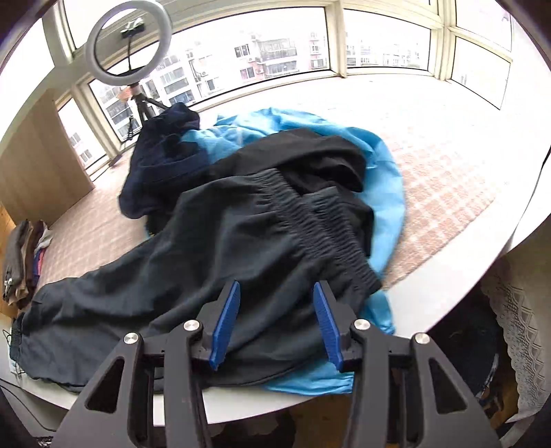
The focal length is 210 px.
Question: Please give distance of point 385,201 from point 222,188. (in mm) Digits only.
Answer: 239

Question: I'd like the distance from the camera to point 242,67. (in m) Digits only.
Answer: 0.595

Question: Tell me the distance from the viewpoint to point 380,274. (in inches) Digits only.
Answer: 9.4

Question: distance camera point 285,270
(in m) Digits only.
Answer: 0.200

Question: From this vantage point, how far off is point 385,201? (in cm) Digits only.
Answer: 29.6

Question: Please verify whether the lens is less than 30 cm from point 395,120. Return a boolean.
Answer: False

